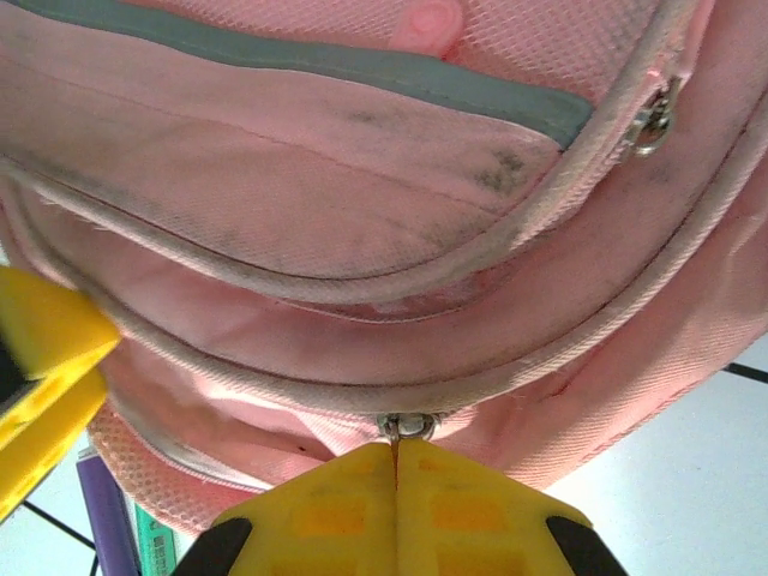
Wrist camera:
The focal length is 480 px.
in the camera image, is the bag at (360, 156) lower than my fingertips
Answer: No.
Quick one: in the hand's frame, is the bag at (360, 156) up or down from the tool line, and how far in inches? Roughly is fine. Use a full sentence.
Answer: Relative to where the jaws point in the wrist view, the bag at (360, 156) is 2 inches up.
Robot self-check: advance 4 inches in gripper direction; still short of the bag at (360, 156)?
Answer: no
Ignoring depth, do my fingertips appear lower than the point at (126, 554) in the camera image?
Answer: No.
